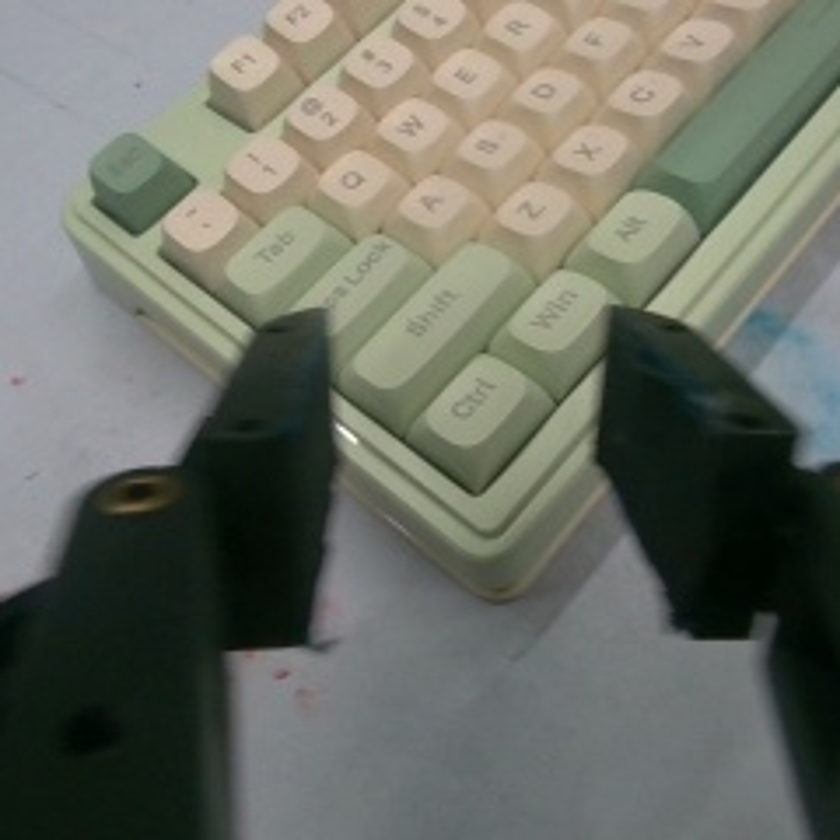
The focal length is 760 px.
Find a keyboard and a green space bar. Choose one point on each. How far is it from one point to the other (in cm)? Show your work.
Keyboard: pixel (460, 169), depth ≈ 16.2 cm
Green space bar: pixel (750, 120), depth ≈ 15.4 cm
Difference across the image ≈ 5.9 cm
Depth difference = 16.2 - 15.4 = 0.8 cm
Straight-line distance = sqrt(difference across the image^2 + depth difference^2) = sqrt(5.9^2 + 0.8^2) = 6.0 cm
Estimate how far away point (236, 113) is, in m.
0.18
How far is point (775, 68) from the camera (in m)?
0.16
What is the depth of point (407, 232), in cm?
15.7
